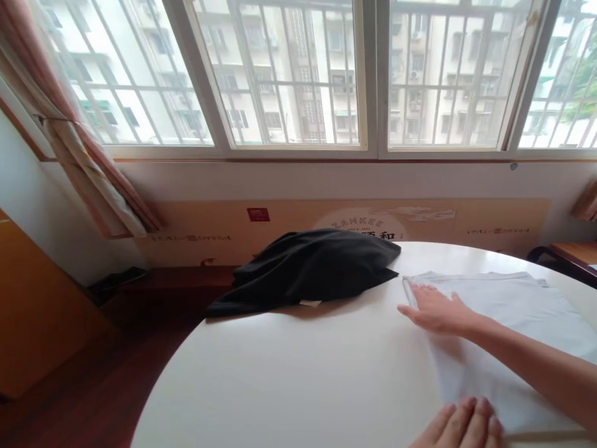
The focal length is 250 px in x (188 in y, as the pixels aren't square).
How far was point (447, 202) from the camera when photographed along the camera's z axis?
1.284 meters

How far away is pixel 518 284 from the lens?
386 millimetres

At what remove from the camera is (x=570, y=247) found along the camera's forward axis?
3.020 feet

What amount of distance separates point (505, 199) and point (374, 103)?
3.281ft

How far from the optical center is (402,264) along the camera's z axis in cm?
58.6

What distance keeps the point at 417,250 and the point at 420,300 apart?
1.158 ft

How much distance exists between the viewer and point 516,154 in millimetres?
1063

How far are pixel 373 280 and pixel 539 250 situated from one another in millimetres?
1279

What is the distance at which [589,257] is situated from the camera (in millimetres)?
792

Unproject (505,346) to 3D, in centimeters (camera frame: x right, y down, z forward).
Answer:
(22.3, 18.4, 20.5)

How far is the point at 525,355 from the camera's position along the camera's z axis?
0.186 m

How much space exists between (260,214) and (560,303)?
54.78 inches

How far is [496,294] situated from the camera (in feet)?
1.213

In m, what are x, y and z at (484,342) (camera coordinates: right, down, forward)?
(0.214, 0.189, 0.229)

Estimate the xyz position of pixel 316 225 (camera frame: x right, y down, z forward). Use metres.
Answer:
(0.106, 0.014, 1.474)

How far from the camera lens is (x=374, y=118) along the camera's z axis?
46.64 inches

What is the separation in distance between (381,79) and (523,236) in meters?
1.444
